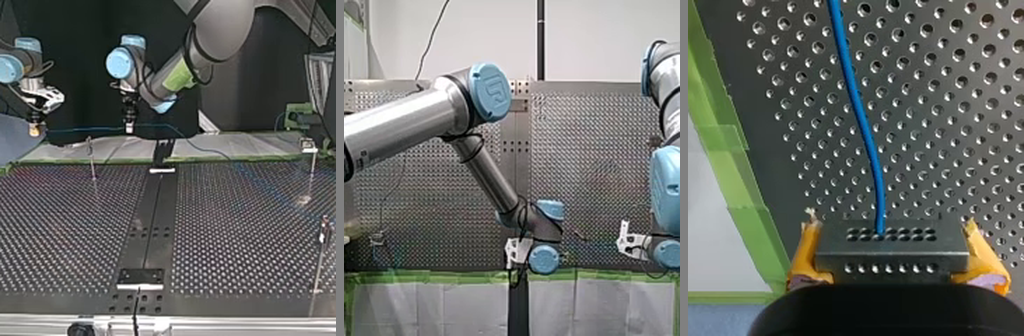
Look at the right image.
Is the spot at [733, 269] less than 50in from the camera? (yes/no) Yes.
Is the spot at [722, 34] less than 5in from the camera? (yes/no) No.
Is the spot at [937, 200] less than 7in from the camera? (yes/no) No.
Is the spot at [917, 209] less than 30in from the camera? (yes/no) Yes.
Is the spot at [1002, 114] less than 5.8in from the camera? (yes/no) No.
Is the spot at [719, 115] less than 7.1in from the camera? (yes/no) No.
